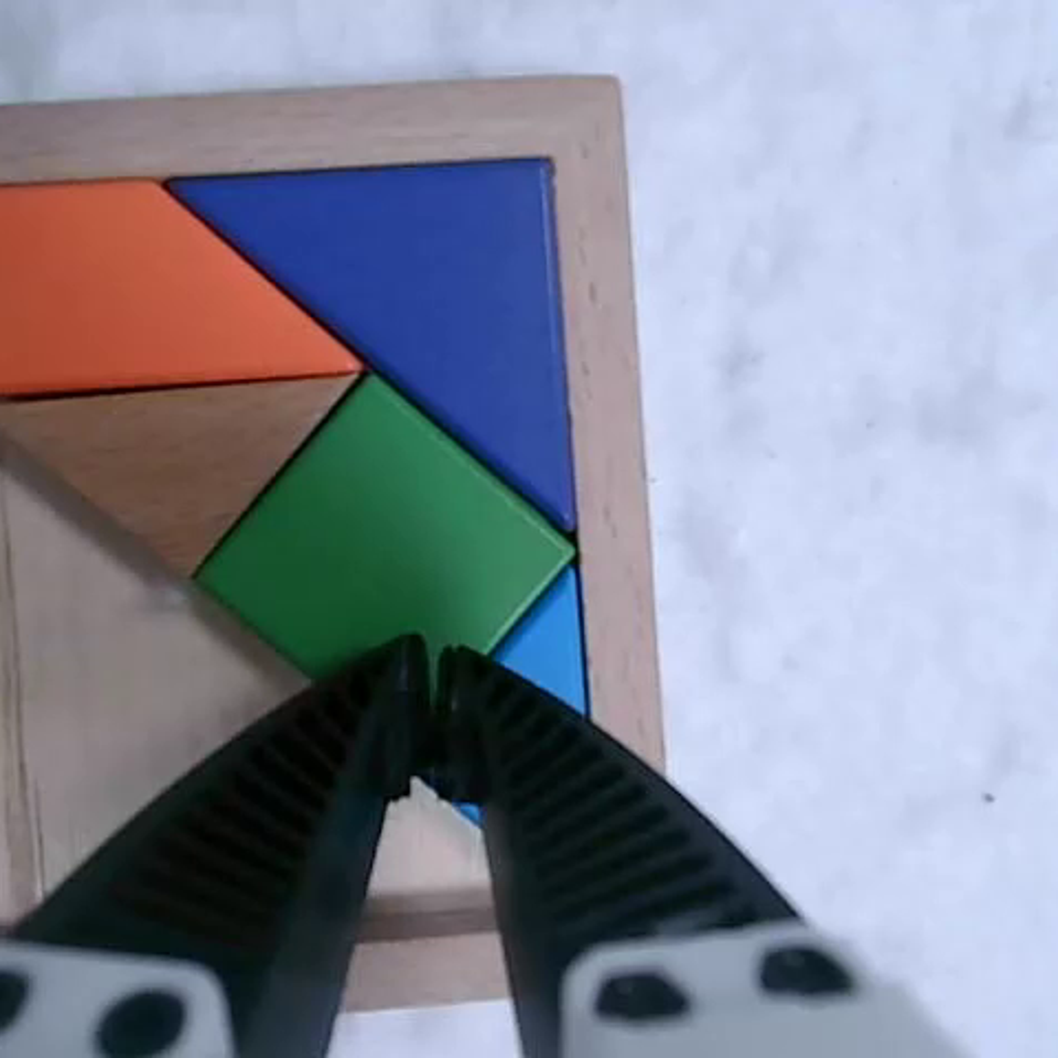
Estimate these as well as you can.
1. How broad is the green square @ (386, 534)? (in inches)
Around 1.4 inches, I'd say.
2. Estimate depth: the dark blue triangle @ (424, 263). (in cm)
Roughly 13.2 centimetres.
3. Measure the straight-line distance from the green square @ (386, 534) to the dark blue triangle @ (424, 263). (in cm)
The distance is about 3.6 centimetres.
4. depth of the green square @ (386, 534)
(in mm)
133 millimetres or so.
